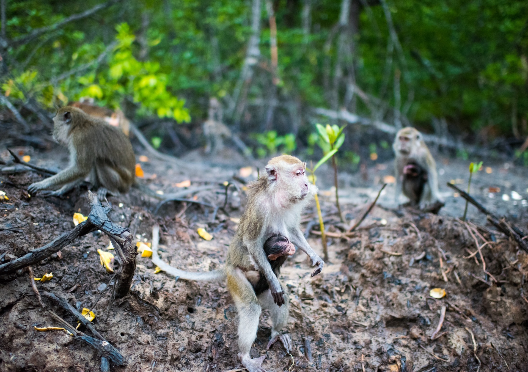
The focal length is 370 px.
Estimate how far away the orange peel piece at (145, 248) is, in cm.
394.9
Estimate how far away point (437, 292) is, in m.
4.191
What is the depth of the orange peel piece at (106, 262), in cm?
356.2
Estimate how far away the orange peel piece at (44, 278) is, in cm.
324.1
